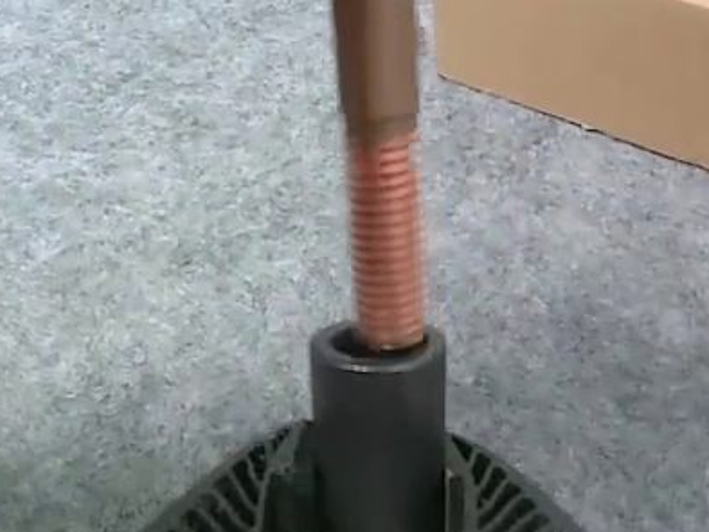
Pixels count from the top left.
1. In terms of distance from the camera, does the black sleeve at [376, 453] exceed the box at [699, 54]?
No.
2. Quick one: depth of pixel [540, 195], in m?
I'd estimate 0.293 m.
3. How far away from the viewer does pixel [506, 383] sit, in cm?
Depth: 25.3 cm.
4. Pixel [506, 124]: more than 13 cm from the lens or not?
Yes.
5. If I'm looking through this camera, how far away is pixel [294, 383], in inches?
Around 10.3 in.
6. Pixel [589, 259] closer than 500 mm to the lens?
Yes.
